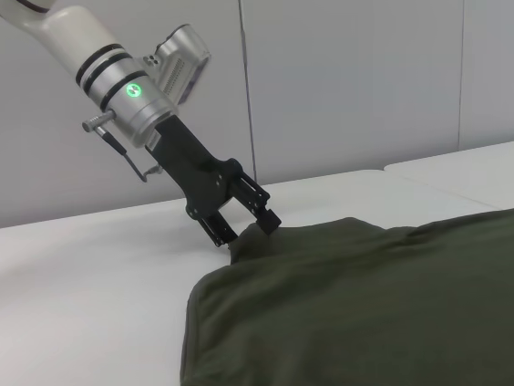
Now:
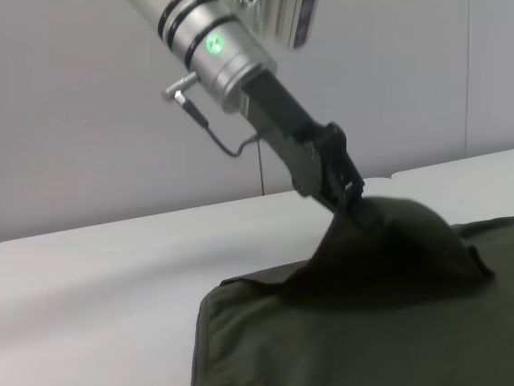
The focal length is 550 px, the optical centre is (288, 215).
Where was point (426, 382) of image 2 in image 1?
[412, 373]
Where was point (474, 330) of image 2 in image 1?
[461, 322]
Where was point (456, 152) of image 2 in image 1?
[448, 145]
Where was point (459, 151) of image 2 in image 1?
[452, 144]
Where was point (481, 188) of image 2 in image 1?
[472, 181]
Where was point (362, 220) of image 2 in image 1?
moved
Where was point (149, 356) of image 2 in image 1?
[139, 344]
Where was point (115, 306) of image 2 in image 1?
[105, 293]
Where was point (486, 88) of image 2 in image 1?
[479, 82]
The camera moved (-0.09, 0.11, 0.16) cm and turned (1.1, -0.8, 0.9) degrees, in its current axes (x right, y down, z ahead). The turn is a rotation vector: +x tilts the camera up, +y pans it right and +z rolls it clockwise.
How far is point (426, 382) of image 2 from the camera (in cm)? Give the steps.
Match in image 1: (412, 373)
Lens distortion: small
Corrected for the turn = (412, 373) rotated by (-1.1, 0.8, -0.9) degrees = (423, 383)
Disparity in x = 423 - 426 = -3 px, too small to triangulate
Estimated depth: about 34.4 cm
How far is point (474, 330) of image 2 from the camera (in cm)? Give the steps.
Match in image 1: (461, 322)
Lens distortion: small
Corrected for the turn = (461, 322) rotated by (-1.1, 0.8, -0.9) degrees = (472, 331)
Disparity in x = 472 - 474 = -2 px, too small to triangulate
Estimated depth: about 39.9 cm
